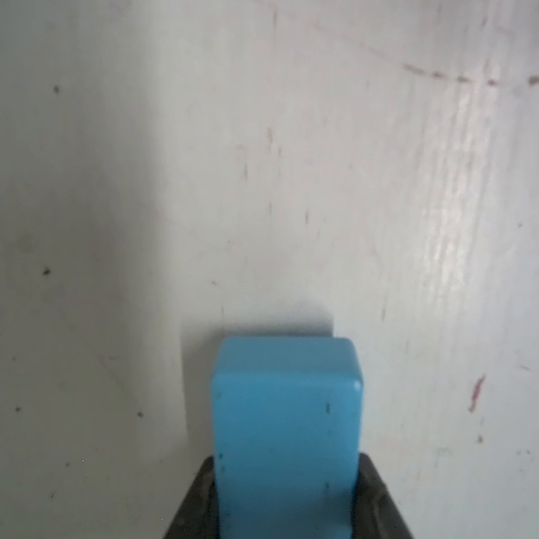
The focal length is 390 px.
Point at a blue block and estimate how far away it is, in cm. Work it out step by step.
Position in the image: (285, 389)
Edges: (216, 471), (357, 471)
Size in pixels = 357 - 216 = 141 px
True size ≈ 2.8 cm
Depth = focal length × true size / size in pixels = 390 × 2.8 / 141 = 7.7 cm
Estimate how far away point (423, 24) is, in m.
0.071
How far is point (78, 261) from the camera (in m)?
0.084
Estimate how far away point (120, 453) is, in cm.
10.1
